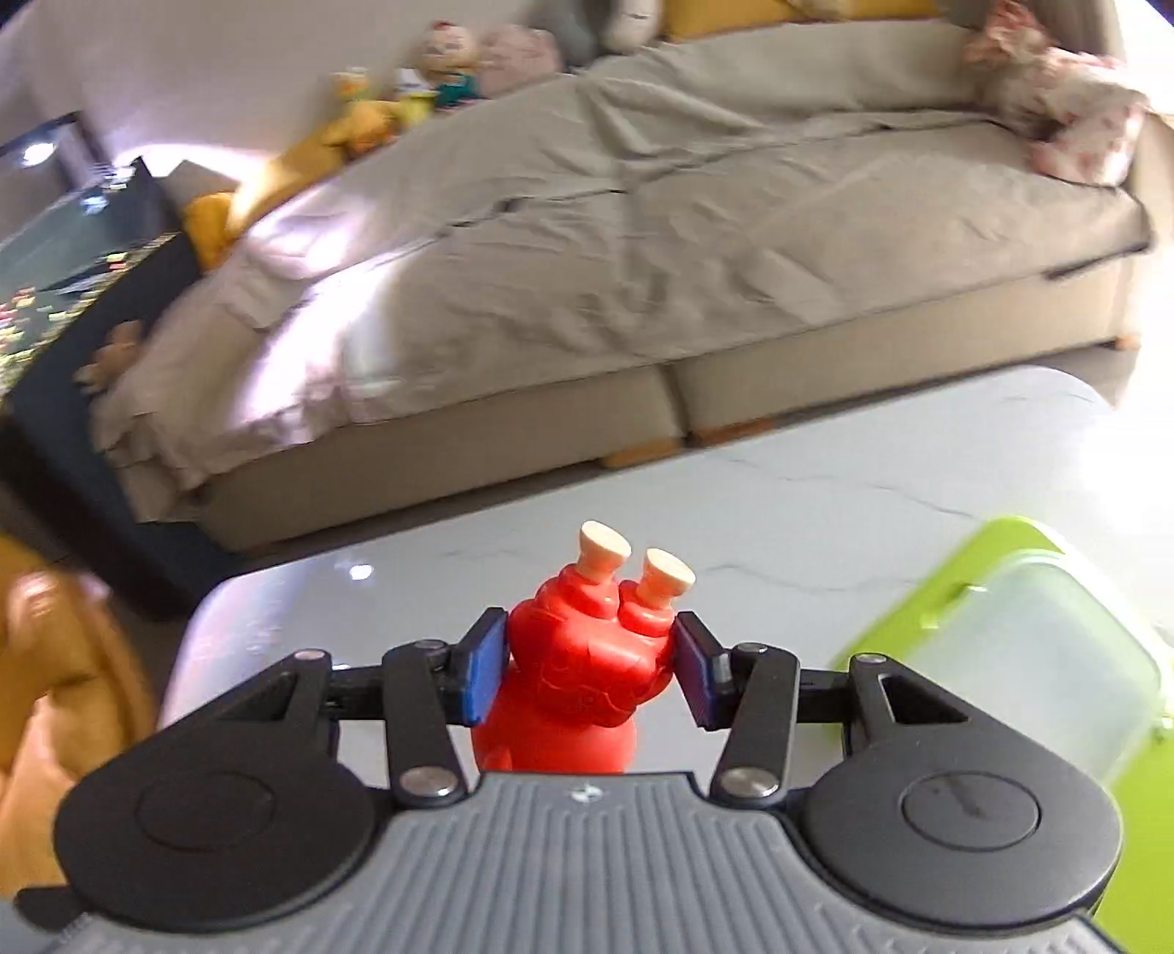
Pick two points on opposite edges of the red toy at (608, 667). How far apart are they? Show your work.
Real size ~ 3.9 cm
Opposite edges: (508, 636), (667, 685)
Apparent size = sqrt((667 - 508)**2 + (685 - 636)**2) = 166 px
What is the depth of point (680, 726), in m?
0.36
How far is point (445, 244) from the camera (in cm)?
107.8
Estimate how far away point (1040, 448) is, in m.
0.37
